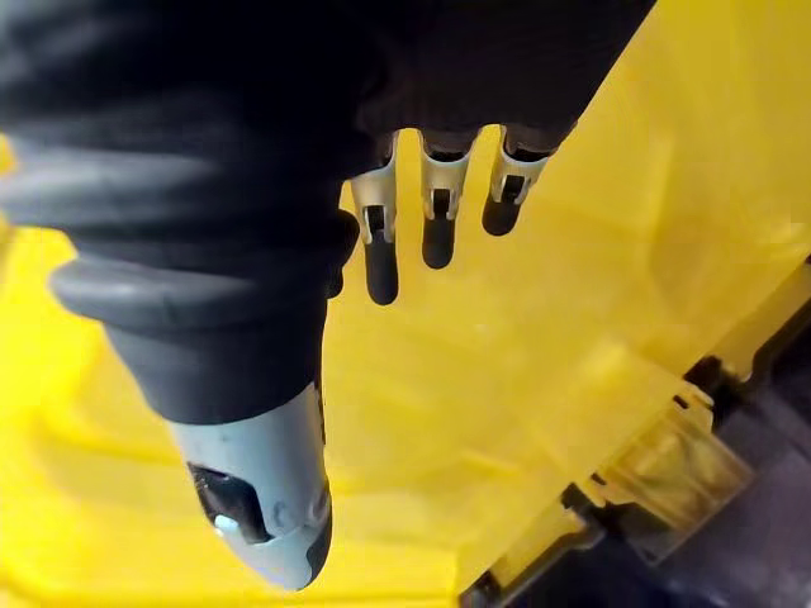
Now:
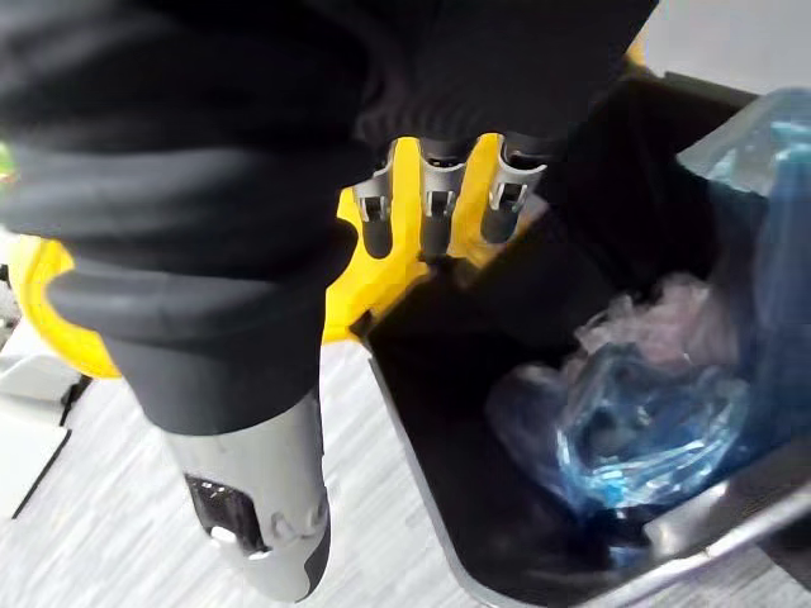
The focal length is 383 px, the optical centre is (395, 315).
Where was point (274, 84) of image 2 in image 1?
on the gripper
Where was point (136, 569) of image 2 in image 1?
out of view
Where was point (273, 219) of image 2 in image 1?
on the gripper
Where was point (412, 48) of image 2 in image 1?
on the gripper
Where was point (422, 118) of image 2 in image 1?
on the gripper
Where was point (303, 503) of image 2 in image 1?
on the gripper
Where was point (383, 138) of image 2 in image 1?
on the gripper
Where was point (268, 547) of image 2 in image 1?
on the gripper
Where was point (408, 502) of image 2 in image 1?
out of view
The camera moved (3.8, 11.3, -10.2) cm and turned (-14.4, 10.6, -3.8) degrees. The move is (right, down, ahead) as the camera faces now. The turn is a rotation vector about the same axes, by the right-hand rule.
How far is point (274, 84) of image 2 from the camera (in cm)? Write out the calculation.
Match in image 1: it moves with the camera, so can't triangulate
Estimated depth ~ 4.1 cm
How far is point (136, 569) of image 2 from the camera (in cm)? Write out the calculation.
Match in image 1: out of view, so can't triangulate
Estimated depth ~ 120.4 cm
